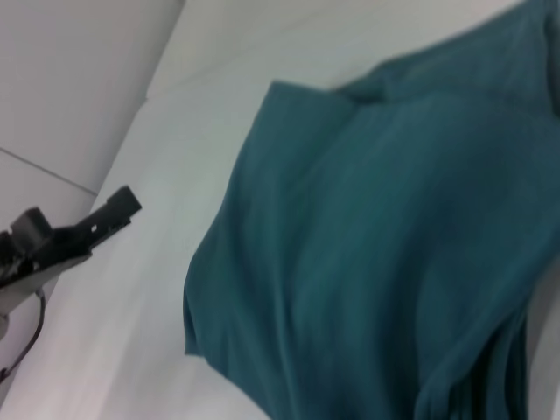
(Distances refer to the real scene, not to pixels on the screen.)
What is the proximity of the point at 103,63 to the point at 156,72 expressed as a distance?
0.09 m

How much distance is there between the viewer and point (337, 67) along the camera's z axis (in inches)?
17.97

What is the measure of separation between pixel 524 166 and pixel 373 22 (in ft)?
0.76

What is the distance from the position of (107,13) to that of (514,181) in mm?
826

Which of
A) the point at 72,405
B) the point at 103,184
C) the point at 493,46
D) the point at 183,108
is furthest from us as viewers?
the point at 103,184

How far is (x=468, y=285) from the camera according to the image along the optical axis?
259 millimetres

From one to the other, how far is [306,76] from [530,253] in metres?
0.30

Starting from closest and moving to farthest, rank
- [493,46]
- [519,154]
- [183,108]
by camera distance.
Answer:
[519,154] < [493,46] < [183,108]

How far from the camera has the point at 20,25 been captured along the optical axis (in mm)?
823

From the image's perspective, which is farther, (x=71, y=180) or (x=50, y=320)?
(x=71, y=180)

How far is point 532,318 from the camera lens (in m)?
0.23

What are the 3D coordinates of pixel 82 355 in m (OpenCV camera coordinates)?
(-0.232, 0.165, 0.612)

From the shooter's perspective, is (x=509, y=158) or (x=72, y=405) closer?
(x=509, y=158)

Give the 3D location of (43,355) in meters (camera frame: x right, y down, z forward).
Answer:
(-0.325, 0.193, 0.720)

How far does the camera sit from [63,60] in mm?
864

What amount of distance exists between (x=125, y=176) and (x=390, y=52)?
1.648 ft

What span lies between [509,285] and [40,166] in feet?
2.59

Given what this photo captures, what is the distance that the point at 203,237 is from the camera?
1.513ft

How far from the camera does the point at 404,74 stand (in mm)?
373

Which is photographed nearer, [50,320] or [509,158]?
[509,158]

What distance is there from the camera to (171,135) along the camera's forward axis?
0.71 meters

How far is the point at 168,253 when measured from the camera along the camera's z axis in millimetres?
557

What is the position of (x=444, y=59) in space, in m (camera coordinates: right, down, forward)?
(0.104, -0.099, 0.347)
